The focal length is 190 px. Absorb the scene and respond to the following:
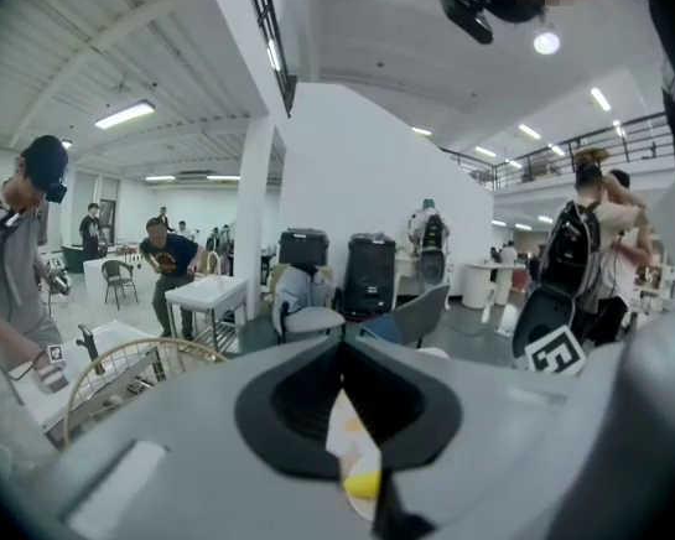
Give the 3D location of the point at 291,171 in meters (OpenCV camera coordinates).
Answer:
(-0.700, -1.476, 2.517)

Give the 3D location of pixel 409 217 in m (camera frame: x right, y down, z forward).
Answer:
(1.173, -0.837, 2.825)

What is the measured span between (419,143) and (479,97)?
451.4 cm

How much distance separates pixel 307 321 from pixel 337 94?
3.44 metres

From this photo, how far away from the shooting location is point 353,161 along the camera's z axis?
2556 millimetres

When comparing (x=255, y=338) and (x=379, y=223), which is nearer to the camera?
(x=255, y=338)

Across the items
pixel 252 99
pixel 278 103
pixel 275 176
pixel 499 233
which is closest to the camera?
pixel 252 99

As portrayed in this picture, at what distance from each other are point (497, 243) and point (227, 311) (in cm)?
844.6

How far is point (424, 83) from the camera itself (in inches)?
145.37

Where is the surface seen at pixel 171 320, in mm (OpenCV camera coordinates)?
(-1366, 462, 1244)

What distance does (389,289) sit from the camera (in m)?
2.22

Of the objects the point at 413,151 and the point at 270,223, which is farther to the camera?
the point at 270,223

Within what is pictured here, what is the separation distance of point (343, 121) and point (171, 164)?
170.37 inches

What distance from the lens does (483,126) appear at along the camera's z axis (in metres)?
4.72

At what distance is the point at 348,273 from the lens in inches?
88.03

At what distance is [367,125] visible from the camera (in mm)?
2456

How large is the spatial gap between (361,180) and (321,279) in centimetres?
186.9

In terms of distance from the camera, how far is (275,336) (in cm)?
183.1

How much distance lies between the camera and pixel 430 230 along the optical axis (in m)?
2.58

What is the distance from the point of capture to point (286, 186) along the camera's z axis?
8.381 feet

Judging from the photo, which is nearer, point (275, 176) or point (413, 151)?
point (413, 151)

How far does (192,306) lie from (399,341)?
151.3cm

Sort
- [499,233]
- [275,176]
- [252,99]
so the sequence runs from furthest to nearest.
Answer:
[499,233] > [275,176] > [252,99]
